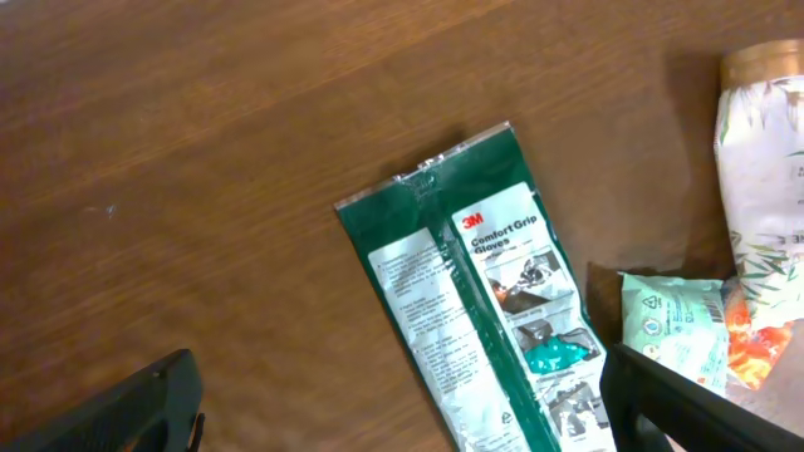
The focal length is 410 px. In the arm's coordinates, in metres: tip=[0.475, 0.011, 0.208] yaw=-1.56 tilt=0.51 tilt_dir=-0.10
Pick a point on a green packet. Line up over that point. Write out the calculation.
Green packet: at (450, 230)
Where the gripper would land: (384, 286)
Error right in the image ≈ 0.047 m
Error up in the image ≈ 0.041 m
Image right, in the arm's axes = (cos(yaw), sin(yaw)) = (cos(-1.56), sin(-1.56)) = (0.011, -1.000)
Image up, in the arm's axes = (-sin(yaw), cos(yaw)) = (1.000, 0.011)
Move = error right × image right + error up × image up = 0.047 × (0.011, -1.000) + 0.041 × (1.000, 0.011) = (0.042, -0.047) m
Goal = tip + move = (0.475, 0.011) + (0.042, -0.047) = (0.517, -0.036) m
Length of the move = √(0.042² + (-0.047)²) = 0.063 m
Lined up before the move (within 0.02 m)? 0.063 ≥ 0.02, so no
